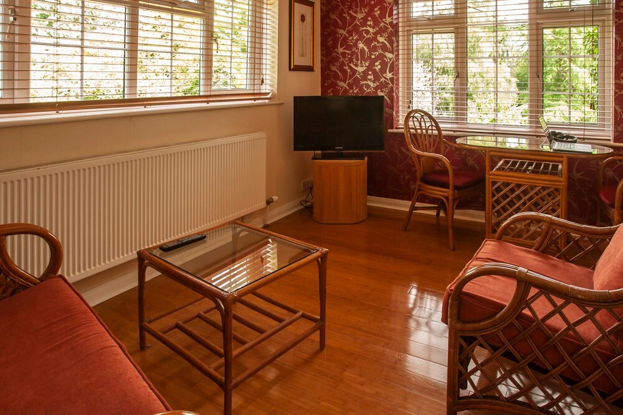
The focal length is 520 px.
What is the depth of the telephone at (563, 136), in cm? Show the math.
Opposite edges: (550, 134), (577, 140)
Actual size across the view ~ 17.7 cm
Size in the image = sqrt((577 - 550)**2 + (140 - 134)**2) = 28 px
Distance = focal length * actual size / size in the image = 520 * 17.7 / 28 = 328.7 cm
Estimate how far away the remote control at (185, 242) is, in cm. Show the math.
Opposite edges: (159, 250), (206, 234)
Actual size across the view ~ 21.7 cm
Size in the image = sqrt((206 - 159)**2 + (250 - 234)**2) = 50 px
Distance = focal length * actual size / size in the image = 520 * 21.7 / 50 = 225.7 cm
